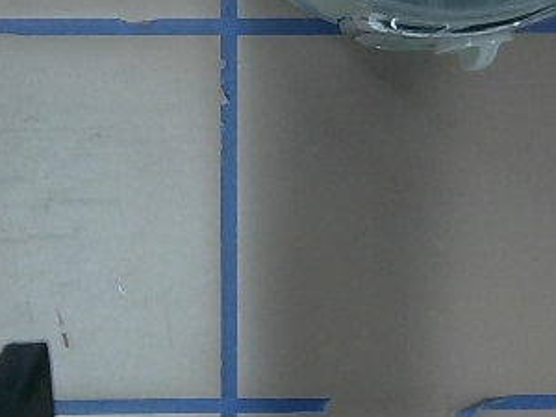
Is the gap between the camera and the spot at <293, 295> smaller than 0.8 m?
yep

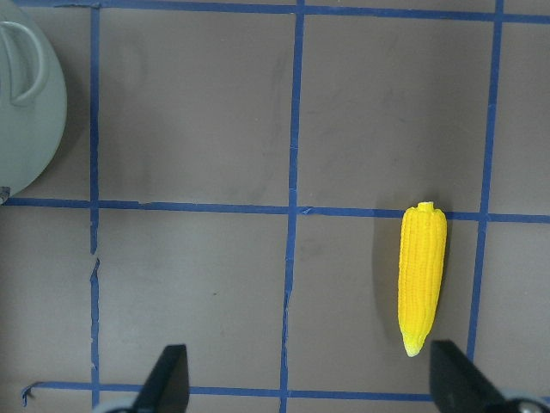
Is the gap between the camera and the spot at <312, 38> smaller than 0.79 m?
yep

